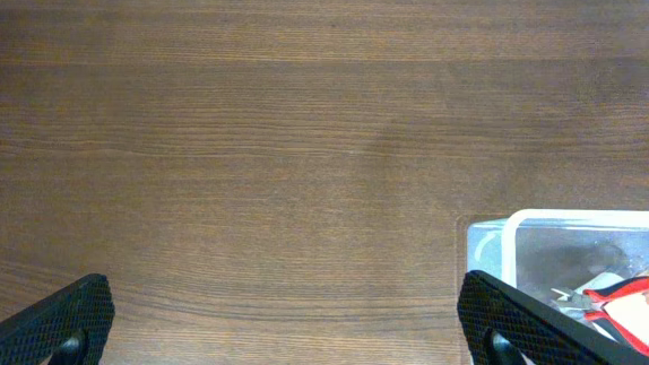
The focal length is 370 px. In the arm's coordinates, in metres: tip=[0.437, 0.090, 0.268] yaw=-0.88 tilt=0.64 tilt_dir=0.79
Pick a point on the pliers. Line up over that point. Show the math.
Pliers: pixel (593, 301)
Where the gripper would land: (308, 246)
Offset right in the picture ≈ 0.262 m
Offset up in the picture ≈ -0.048 m
Picture right, in the arm's axes = (cos(yaw), sin(yaw)) = (cos(-0.88), sin(-0.88)) = (0.637, -0.771)
Picture up, in the arm's axes = (-sin(yaw), cos(yaw)) = (0.771, 0.637)
Move = offset right × picture right + offset up × picture up = 0.262 × (0.637, -0.771) + (-0.048) × (0.771, 0.637) = (0.130, -0.233) m
Target = tip + move = (0.437, 0.090) + (0.130, -0.233) = (0.567, -0.143) m
Length of the move = √(0.130² + (-0.233)²) = 0.267 m
Lined up before the move (within 0.02 m)? 0.267 ≥ 0.02, so no
